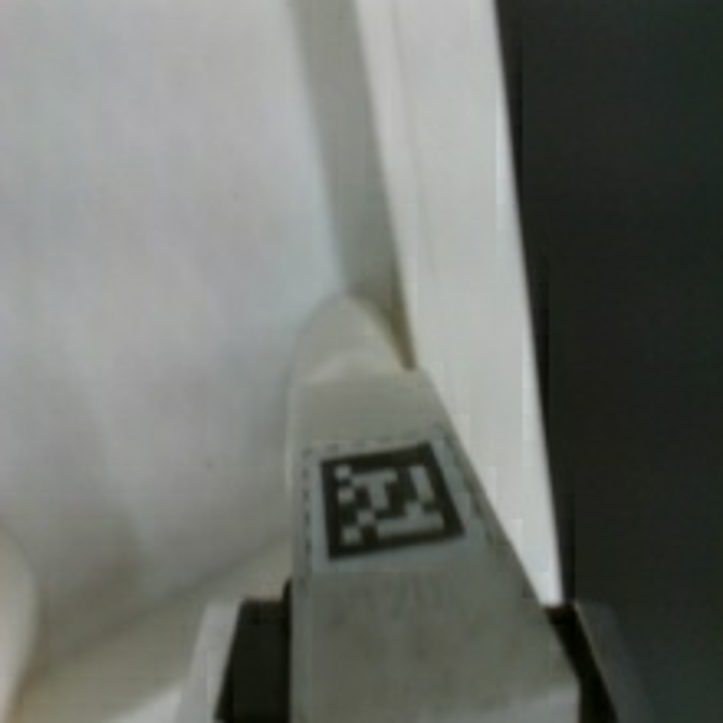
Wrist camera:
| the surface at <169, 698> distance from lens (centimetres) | 14 |
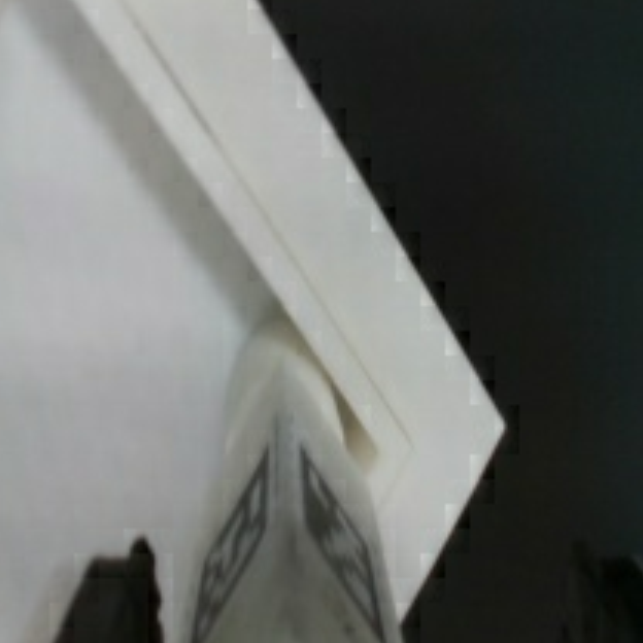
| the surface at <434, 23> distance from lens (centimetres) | 15 |
